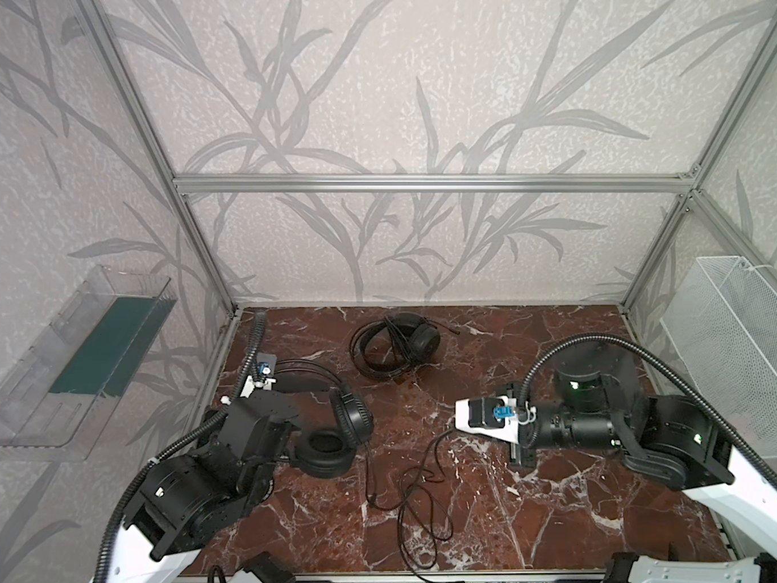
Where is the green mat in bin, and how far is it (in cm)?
(104, 364), 63.1 cm
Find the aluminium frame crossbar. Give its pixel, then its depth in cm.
(641, 184), 95.8 cm
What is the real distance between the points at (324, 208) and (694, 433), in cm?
90.5
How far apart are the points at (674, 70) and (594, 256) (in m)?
0.453
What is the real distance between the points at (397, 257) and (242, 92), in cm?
51.2
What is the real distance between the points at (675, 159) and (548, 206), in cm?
28.3
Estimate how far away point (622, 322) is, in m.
1.226
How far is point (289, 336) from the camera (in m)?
1.155
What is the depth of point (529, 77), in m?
0.820
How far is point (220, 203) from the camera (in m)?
1.018
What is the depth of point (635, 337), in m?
1.221
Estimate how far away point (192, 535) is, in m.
0.393
